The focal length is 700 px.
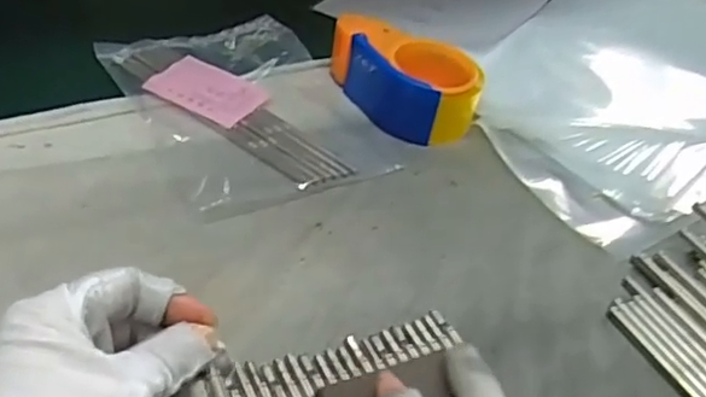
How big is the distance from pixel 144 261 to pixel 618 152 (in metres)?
0.42

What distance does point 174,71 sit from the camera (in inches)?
24.71

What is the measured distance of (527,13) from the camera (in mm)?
850

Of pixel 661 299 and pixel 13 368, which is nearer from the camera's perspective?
pixel 13 368

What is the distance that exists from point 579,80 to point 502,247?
1.125 ft

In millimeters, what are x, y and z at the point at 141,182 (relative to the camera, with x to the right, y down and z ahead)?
(-159, -12, 518)

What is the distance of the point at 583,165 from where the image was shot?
0.62 metres

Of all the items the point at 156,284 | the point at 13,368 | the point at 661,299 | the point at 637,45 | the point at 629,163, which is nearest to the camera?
the point at 13,368

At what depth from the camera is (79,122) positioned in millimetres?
568

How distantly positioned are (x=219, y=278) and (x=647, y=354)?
11.20 inches

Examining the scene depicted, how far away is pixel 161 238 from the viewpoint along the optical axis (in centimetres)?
47.9

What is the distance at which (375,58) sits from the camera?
24.20 inches

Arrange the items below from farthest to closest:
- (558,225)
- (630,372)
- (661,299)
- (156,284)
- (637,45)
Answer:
(637,45), (558,225), (661,299), (630,372), (156,284)

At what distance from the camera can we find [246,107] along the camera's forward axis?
606 mm

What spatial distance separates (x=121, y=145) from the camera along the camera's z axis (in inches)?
21.68

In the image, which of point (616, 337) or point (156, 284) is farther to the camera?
point (616, 337)

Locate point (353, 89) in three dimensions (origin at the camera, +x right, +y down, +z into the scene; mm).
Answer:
(0, -100, 650)

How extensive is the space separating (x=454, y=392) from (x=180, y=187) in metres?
0.30

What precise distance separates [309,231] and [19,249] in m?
0.20

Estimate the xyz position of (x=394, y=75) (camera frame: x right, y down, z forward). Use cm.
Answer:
(3.5, -10.6, 60.7)

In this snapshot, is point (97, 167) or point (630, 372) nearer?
point (630, 372)

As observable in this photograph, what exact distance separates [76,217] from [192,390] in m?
0.26

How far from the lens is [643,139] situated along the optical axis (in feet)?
2.14
